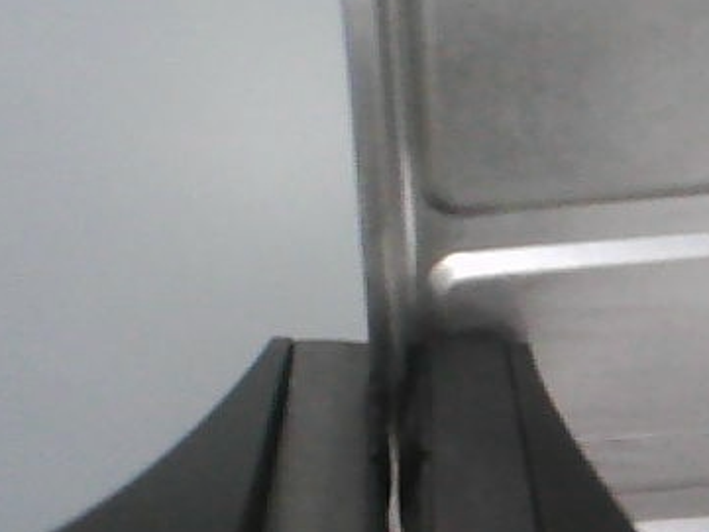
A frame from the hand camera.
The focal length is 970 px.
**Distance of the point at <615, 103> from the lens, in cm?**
11.3 cm

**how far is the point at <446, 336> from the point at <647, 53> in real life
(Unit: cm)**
4.1 cm

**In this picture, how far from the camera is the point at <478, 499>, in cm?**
8.4 cm

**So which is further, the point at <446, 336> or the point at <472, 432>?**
the point at <446, 336>

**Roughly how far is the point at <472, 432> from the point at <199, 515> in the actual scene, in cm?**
2.8 cm

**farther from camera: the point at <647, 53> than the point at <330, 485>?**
yep

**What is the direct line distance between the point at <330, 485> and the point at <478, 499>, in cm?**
1.4 cm

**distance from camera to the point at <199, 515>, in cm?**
7.8 cm

